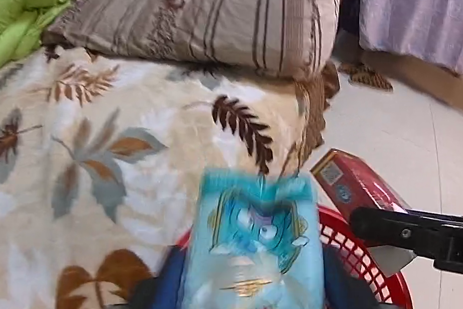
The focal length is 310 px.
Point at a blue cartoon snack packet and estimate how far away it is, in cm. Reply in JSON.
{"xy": [255, 265], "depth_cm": 10.1}
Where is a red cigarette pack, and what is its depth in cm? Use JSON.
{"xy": [360, 180], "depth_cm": 17.7}
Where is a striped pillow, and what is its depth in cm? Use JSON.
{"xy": [206, 0], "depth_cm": 45.5}
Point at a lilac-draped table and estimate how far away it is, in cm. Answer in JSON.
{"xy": [440, 15], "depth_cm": 126.9}
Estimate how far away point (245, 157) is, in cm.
35.5
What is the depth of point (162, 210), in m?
0.275
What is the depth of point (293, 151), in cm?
49.4
